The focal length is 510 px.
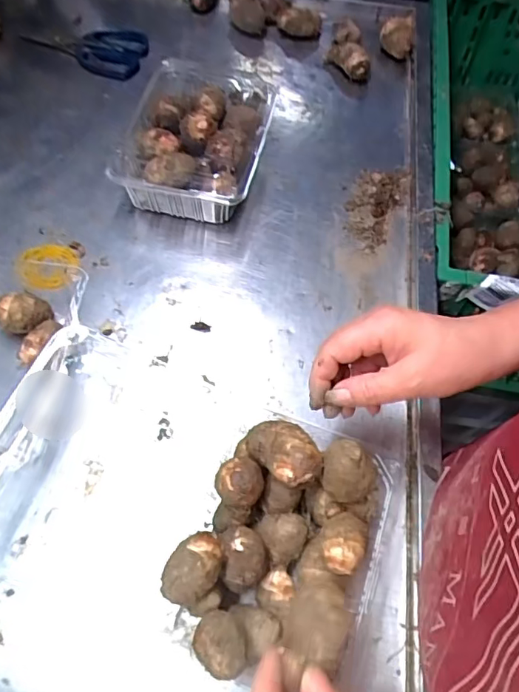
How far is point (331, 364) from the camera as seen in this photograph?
328 mm

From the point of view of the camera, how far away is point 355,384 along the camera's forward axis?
327mm

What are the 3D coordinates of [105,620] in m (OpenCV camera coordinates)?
(-0.107, 0.191, 0.355)

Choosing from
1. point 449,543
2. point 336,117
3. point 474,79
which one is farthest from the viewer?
point 474,79

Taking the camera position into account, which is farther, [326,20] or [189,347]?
[326,20]

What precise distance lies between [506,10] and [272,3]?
36.4 cm

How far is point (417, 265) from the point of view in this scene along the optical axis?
479mm

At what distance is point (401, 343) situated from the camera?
0.311 metres

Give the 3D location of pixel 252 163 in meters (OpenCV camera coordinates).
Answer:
(-0.007, -0.173, 0.484)

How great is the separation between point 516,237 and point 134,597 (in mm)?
664

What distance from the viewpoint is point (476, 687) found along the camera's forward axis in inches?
7.45

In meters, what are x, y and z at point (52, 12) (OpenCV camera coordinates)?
(-0.280, -0.450, 0.688)

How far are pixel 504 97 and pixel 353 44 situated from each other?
1.308 feet

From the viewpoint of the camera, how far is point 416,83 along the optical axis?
23.31 inches

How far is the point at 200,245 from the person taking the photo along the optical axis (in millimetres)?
502

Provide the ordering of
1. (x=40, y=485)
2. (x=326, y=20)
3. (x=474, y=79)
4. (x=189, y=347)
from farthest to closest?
(x=474, y=79) > (x=326, y=20) > (x=189, y=347) > (x=40, y=485)

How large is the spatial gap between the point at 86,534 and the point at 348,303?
0.294 meters

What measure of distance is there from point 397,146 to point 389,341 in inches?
13.45

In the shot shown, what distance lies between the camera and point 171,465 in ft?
1.335

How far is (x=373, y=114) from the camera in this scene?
1.898 ft

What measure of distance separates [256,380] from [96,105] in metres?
0.374

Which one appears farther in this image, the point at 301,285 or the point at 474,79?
the point at 474,79

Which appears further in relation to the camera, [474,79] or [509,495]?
[474,79]
